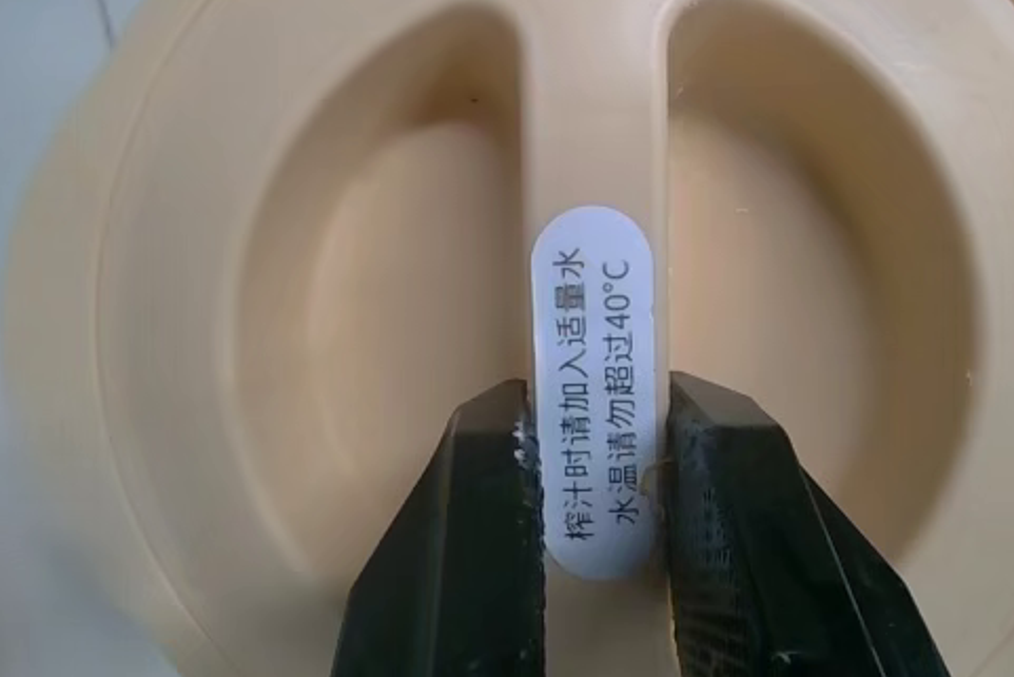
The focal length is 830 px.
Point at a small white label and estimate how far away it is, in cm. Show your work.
Location: (595, 387)
Opposite edges: (591, 205), (601, 578)
Apparent size = √((601 - 591)² + (578 - 205)²) = 373 px
Real size ≈ 4.0 cm
Distance from the camera = focal length · real size / apparent size = 830 · 4.0 / 373 = 8.9 cm
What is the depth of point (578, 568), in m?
0.090
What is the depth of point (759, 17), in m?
0.094
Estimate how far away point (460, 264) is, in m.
0.109
